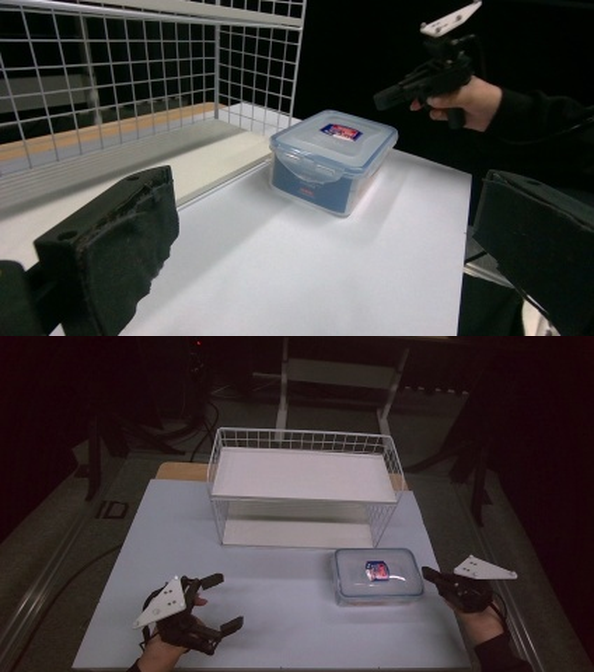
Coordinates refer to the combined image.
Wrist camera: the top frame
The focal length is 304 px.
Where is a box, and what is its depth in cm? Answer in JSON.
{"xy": [332, 160], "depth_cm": 33.0}
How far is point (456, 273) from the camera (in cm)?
29.2
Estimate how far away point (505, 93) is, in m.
0.430
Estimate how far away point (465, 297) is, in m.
0.284
